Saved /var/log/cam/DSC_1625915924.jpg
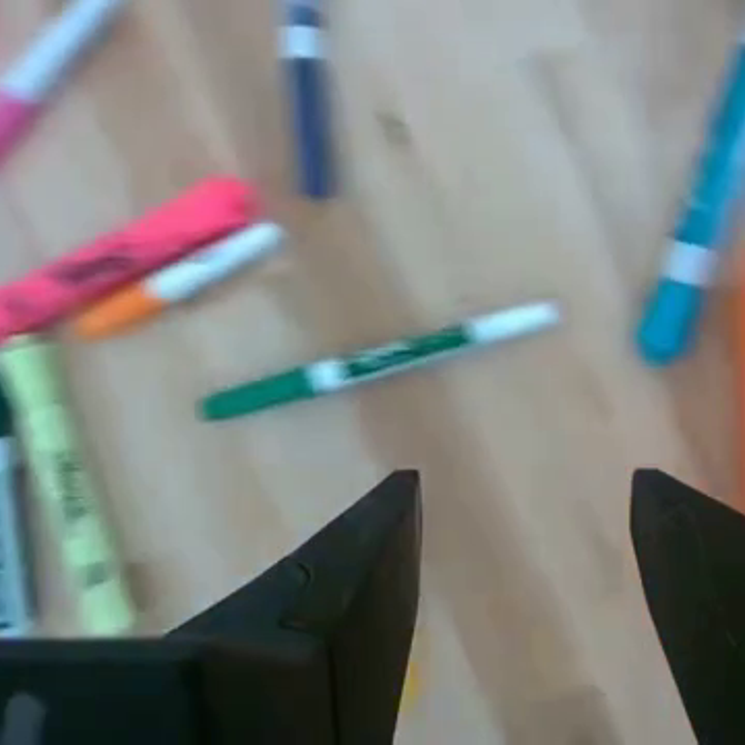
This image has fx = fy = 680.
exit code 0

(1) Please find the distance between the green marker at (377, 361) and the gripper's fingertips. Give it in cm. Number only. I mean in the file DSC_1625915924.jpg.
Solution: 14.3
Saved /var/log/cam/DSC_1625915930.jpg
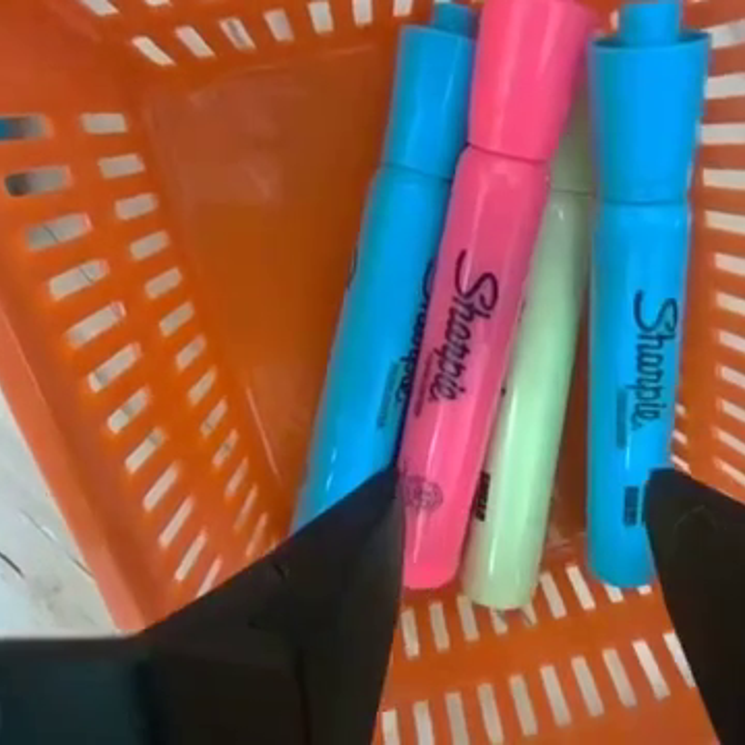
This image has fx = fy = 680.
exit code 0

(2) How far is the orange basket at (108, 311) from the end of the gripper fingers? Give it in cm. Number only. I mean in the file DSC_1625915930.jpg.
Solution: 7.1
